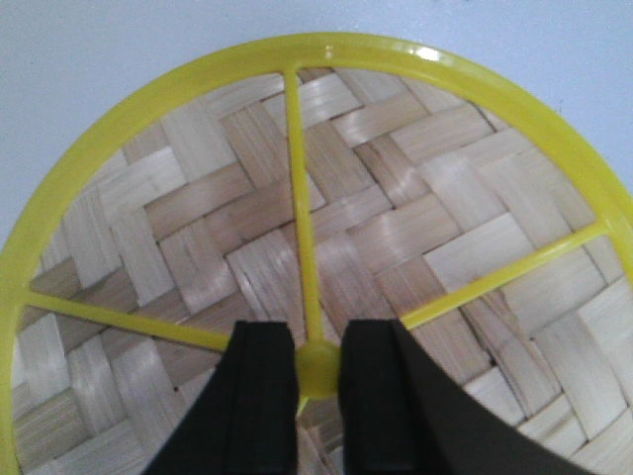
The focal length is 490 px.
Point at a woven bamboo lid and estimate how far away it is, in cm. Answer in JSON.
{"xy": [458, 233], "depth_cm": 14.5}
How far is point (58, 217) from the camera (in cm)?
15.1
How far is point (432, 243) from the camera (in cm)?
14.3
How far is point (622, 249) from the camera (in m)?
0.15
